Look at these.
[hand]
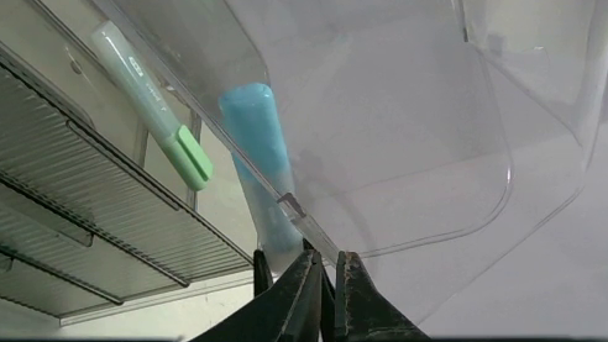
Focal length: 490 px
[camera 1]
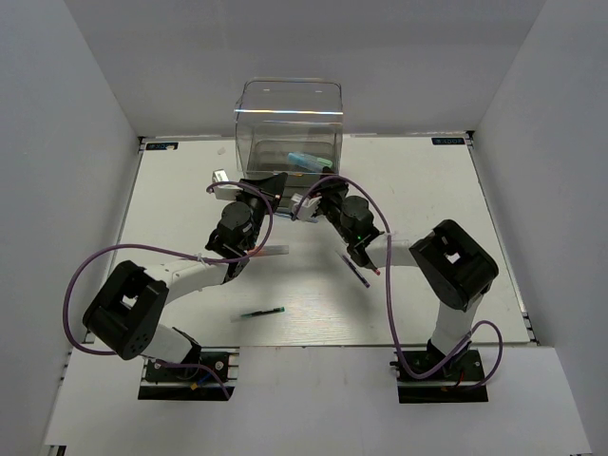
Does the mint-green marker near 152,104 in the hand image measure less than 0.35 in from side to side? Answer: No
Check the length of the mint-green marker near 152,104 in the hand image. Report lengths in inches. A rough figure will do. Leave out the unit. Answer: 4
